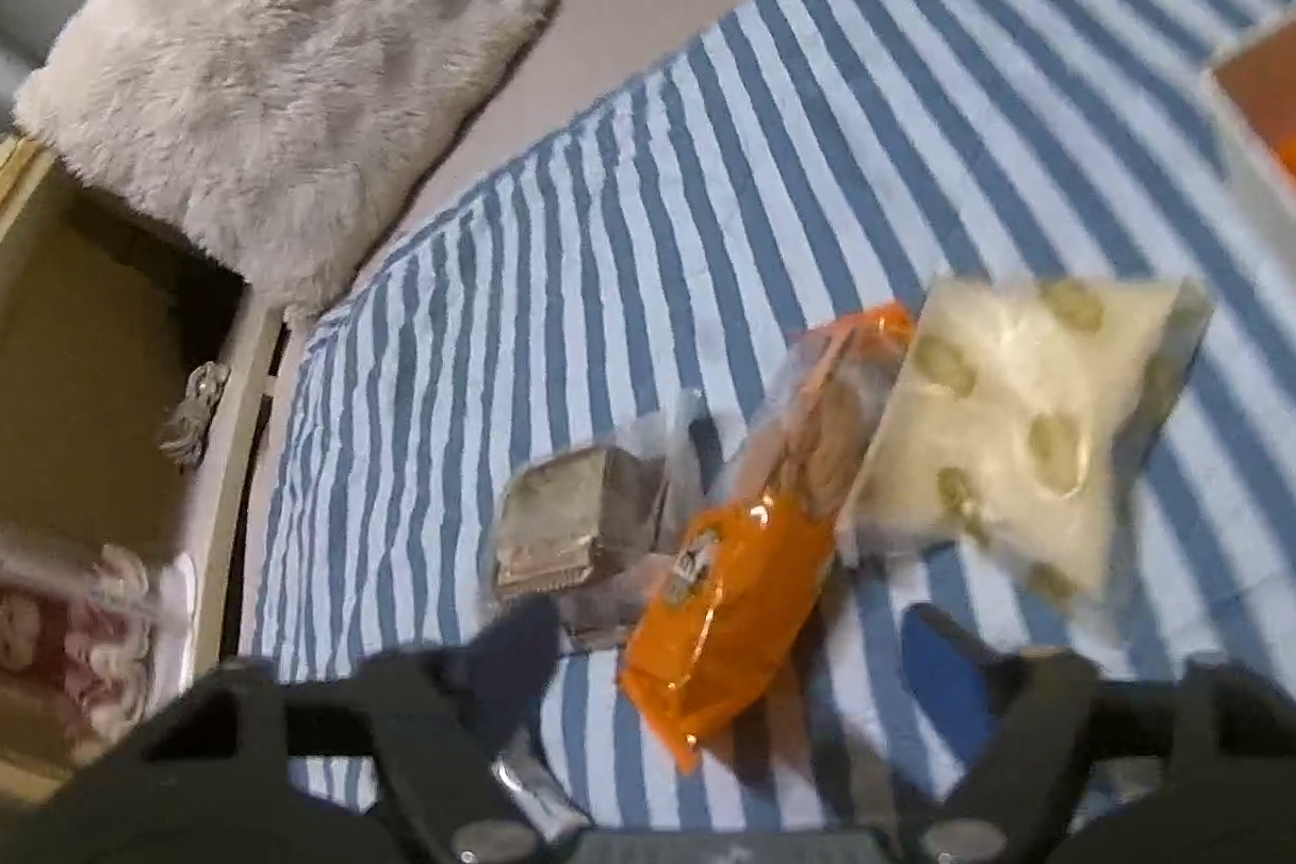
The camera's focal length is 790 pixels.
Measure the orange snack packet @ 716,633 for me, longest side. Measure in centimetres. My estimate is 13.4 centimetres.
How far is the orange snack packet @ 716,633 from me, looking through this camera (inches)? Estimated at 7.7 inches.
